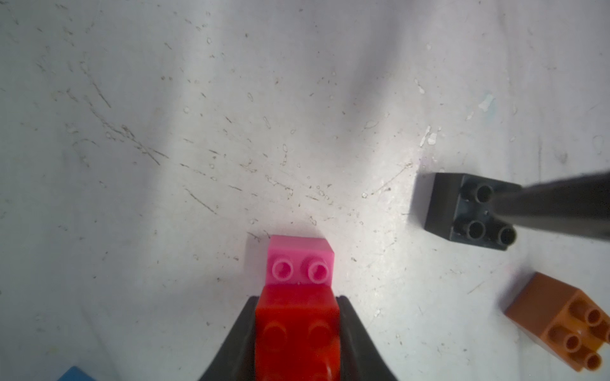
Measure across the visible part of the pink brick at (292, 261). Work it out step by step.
True size ≈ 3.1 cm
Edges: (266, 260), (333, 263)
Apparent size = sqrt((333 - 266)^2 + (263 - 260)^2) = 67 px
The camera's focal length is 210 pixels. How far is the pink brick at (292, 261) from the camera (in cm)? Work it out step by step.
Distance = focal length * true size / apparent size = 210 * 3.1 / 67 = 9.7 cm
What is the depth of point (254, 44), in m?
0.11
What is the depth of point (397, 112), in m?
0.12
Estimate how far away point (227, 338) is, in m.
0.07
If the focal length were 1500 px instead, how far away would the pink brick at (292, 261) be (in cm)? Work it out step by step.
Distance = focal length * true size / apparent size = 1500 * 3.1 / 67 = 69.4 cm
